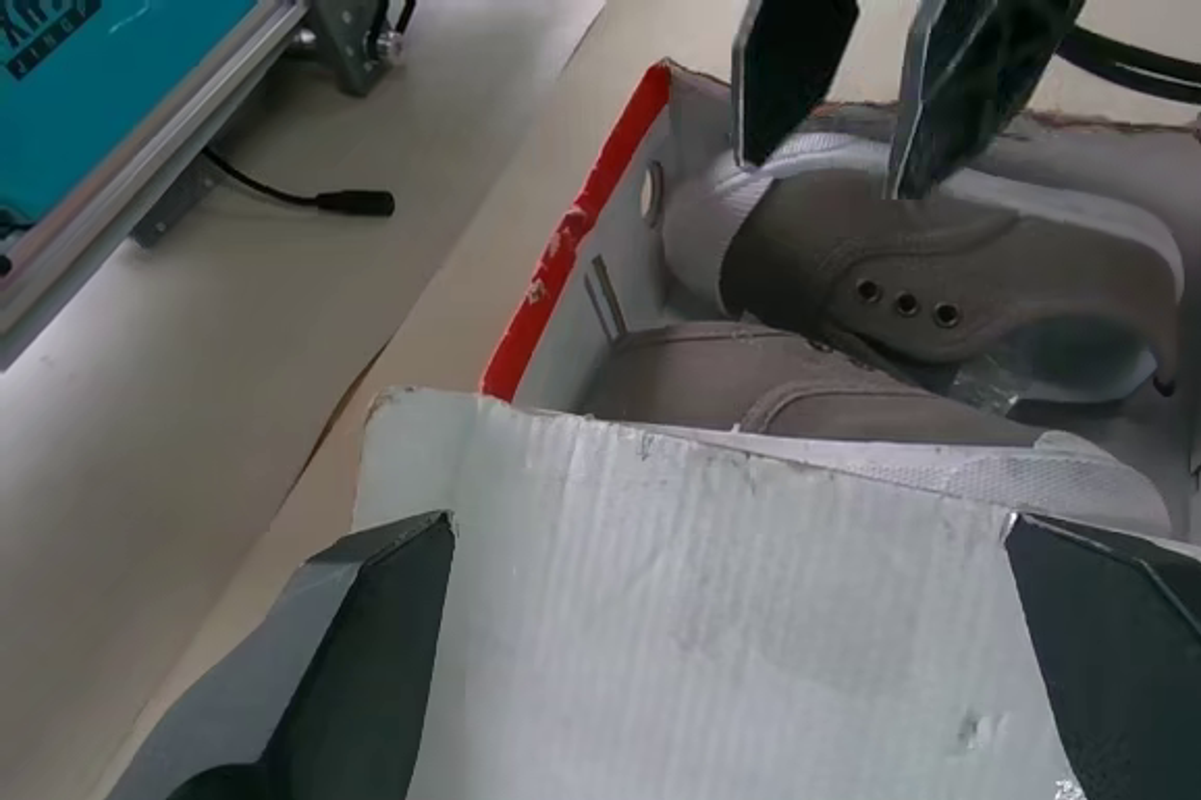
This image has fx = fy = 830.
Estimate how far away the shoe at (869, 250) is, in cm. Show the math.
Real size ≈ 15.6 cm
Endpoints: (668, 201), (1177, 326)
Size in pixels = √((1177 − 668)² + (326 − 201)²) = 524 px
Depth = focal length × real size / size in pixels = 830 × 15.6 / 524 = 24.7 cm
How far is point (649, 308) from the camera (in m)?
0.28
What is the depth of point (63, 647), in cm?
28.7
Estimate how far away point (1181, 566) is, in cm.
7.8
